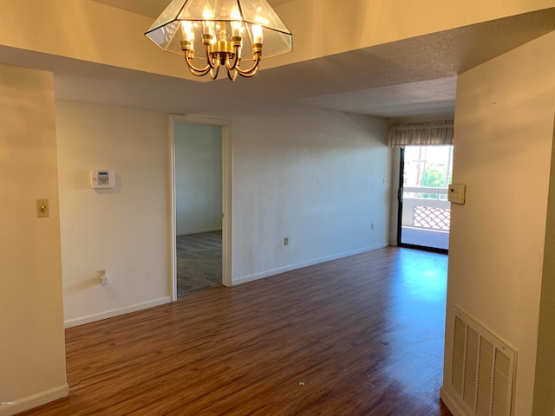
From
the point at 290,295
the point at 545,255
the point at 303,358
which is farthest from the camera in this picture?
the point at 290,295

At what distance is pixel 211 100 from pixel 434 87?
246cm

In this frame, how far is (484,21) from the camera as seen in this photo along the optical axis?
4.82 feet

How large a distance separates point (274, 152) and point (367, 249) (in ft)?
9.55

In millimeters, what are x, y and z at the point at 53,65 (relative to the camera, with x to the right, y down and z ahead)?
(-1291, -822, 2213)

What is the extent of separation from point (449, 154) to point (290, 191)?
11.0 ft

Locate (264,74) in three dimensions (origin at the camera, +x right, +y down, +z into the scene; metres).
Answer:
(-0.08, -0.84, 2.42)

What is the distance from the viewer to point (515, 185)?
6.04 ft

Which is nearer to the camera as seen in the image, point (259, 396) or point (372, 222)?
point (259, 396)

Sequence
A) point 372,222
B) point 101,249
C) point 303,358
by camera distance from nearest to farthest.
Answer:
point 303,358 < point 101,249 < point 372,222

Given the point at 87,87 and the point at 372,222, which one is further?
the point at 372,222

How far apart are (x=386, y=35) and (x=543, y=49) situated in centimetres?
66

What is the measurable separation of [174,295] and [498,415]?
3359mm

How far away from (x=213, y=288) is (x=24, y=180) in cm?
290

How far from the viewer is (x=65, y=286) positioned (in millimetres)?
3592

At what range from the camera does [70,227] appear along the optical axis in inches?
141

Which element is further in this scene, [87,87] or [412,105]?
[412,105]

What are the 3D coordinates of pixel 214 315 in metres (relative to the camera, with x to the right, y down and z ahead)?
(-0.65, 1.12, 3.99)

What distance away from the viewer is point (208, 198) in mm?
8828

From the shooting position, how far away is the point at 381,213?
24.2ft

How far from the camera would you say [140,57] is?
2320 millimetres

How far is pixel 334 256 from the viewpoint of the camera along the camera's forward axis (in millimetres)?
6434

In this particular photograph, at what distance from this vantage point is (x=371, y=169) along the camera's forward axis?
23.1 feet
